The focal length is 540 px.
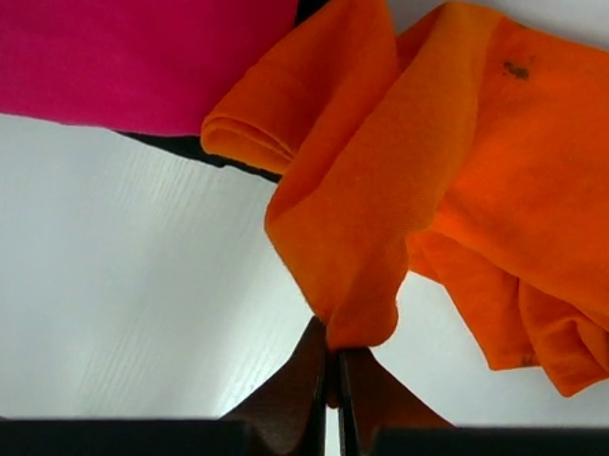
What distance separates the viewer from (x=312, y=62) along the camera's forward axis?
18.6cm

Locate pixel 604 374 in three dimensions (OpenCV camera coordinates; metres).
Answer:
(0.178, 0.087, 0.300)

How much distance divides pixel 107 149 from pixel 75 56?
13.0cm

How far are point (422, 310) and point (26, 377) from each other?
29.9 centimetres

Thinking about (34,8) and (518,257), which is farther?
(518,257)

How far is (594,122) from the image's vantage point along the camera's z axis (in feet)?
0.80

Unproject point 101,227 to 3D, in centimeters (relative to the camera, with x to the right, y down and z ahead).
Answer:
(-12.3, 0.0, 33.6)

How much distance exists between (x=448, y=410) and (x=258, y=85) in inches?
10.15

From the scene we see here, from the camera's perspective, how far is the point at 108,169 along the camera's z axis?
31.9cm

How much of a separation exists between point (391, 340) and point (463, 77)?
0.19 m

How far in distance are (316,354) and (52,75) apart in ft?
0.48

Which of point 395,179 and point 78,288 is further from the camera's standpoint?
point 78,288

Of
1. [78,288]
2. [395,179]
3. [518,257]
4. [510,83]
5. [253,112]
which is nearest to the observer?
[395,179]

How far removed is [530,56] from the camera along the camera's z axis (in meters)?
0.24

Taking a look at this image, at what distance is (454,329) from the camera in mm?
317

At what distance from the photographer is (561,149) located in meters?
0.25

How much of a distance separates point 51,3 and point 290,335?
0.23 meters

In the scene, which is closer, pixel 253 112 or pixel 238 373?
pixel 253 112

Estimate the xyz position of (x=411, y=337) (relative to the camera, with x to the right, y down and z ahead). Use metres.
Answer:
(0.067, 0.068, 0.325)

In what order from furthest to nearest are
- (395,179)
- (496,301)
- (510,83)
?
(496,301) → (510,83) → (395,179)

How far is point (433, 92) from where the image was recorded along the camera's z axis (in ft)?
0.53

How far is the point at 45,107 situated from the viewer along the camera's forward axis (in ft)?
0.67

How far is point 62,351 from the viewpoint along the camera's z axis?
387mm
